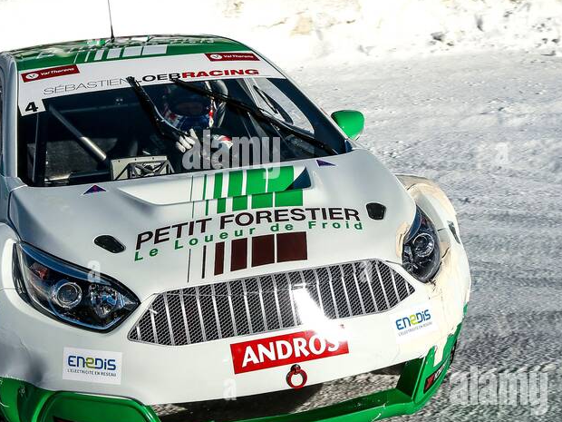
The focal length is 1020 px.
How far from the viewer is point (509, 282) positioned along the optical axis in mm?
5823

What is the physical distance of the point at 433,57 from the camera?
12355mm

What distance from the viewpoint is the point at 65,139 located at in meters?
4.59

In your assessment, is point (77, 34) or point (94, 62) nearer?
point (94, 62)

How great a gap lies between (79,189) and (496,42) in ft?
30.9

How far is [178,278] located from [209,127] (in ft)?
5.04

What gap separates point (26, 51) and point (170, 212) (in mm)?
2104

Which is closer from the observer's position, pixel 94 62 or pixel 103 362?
pixel 103 362

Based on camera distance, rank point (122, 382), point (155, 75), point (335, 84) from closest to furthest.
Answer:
point (122, 382), point (155, 75), point (335, 84)

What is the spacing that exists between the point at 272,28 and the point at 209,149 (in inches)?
313

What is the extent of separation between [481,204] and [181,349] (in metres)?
4.38

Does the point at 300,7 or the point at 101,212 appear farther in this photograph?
the point at 300,7

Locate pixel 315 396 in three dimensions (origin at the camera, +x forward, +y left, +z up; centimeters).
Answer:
(384, -13, -70)

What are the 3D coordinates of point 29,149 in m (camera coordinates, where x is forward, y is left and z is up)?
(4.46, 1.12, 0.27)

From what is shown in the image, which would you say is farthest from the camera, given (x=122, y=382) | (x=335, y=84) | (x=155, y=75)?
(x=335, y=84)

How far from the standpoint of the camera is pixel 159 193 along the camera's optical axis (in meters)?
3.97

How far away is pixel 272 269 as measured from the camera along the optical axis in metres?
3.50

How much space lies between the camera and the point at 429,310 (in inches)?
146

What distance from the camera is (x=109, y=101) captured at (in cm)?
485

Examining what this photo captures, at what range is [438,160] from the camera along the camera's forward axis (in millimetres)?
8405

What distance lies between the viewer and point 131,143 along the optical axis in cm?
473

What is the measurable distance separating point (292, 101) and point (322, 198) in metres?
1.12

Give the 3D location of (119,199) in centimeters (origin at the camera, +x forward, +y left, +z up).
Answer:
(394, 63, 5)
